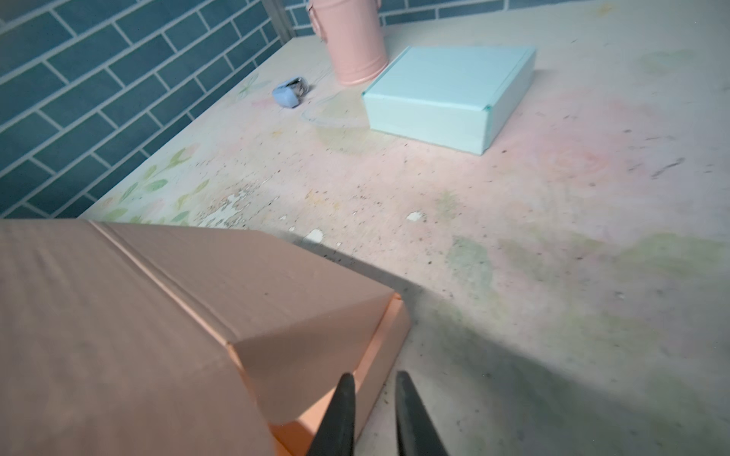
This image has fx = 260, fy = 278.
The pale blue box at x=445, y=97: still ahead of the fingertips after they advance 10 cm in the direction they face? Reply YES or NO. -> YES
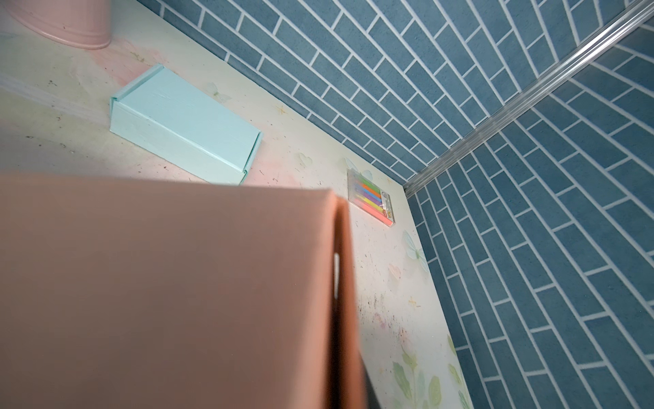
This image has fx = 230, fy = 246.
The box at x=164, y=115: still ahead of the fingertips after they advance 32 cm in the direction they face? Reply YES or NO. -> NO
